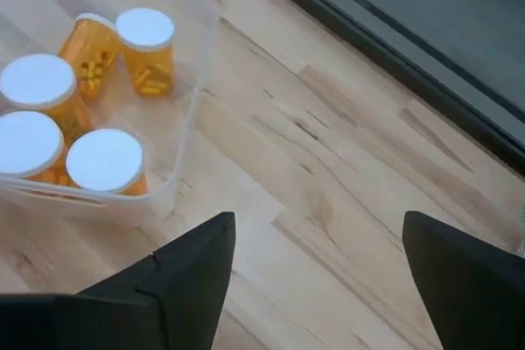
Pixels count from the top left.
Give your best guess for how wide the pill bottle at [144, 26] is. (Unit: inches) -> About 1.5 inches.
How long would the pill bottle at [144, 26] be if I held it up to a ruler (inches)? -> About 3.1 inches.
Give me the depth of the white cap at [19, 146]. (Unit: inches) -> About 8.4 inches.
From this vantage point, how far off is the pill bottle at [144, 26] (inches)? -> About 11.1 inches.
